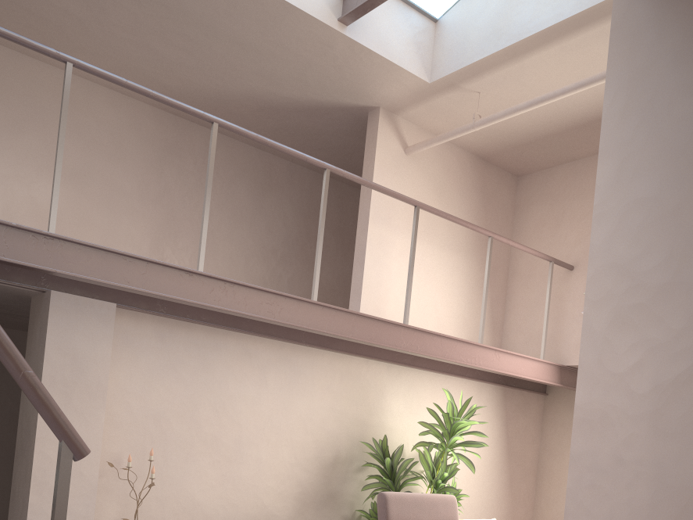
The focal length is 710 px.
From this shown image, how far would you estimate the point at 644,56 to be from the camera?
55.7 inches

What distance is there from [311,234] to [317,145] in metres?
0.99

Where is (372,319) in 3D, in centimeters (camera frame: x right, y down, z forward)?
(19, 44, 533)

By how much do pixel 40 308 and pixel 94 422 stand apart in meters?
0.79

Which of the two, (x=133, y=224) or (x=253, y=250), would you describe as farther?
(x=253, y=250)

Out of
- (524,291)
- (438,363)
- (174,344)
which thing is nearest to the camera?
(174,344)

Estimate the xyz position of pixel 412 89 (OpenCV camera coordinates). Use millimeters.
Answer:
(555, -1367, 6406)

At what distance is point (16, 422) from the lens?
6.58m

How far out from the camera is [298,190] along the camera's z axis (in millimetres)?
8218

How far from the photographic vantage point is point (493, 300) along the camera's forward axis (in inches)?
291

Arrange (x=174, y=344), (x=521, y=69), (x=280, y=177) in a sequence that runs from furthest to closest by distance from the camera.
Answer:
(x=280, y=177)
(x=521, y=69)
(x=174, y=344)

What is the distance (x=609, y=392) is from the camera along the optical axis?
1.26 meters

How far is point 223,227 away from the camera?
24.9ft

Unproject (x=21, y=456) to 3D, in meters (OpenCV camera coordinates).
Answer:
(-2.08, 1.23, 4.45)

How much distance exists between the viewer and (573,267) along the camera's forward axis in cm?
694

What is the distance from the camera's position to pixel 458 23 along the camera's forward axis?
20.2 feet

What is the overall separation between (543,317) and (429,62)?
258cm

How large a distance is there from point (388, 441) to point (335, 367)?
2.89 feet

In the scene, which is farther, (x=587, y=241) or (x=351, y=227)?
(x=351, y=227)

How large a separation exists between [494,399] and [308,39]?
145 inches

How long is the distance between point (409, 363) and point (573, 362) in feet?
5.25

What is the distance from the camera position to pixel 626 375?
1.25 metres
